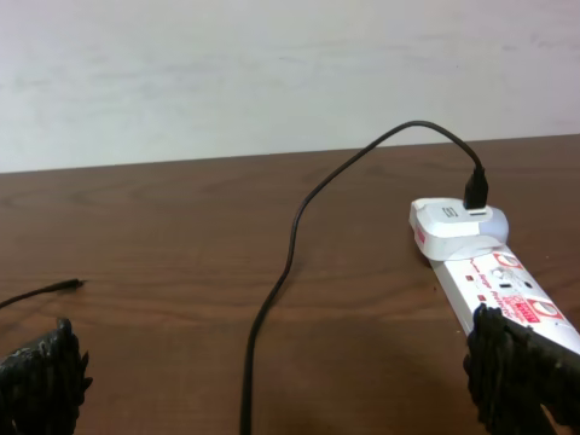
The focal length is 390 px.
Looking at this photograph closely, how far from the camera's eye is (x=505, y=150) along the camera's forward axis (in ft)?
1.875

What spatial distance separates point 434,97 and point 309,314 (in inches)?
15.88

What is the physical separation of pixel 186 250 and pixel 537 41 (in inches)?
21.02

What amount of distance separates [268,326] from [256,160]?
1.107 feet

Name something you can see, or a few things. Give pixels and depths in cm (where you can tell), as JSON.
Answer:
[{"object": "strip", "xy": [493, 280], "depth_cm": 31.2}, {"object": "cable", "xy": [291, 251]}]

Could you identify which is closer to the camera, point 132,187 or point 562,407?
point 562,407

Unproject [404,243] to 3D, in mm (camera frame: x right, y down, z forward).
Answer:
(114, 26, 403)

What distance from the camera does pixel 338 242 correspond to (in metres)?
0.412

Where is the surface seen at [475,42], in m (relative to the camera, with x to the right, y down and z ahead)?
(0.249, -0.236, 0.540)

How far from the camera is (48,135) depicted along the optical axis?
597 mm

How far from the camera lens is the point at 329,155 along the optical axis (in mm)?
601

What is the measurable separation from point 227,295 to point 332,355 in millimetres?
112

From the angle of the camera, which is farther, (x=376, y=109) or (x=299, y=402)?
(x=376, y=109)

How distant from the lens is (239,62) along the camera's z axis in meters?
0.546

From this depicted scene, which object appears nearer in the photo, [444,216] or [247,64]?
[444,216]

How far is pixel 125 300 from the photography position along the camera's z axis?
35.4 cm

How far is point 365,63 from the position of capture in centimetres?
55.0

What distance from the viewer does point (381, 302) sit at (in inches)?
13.14
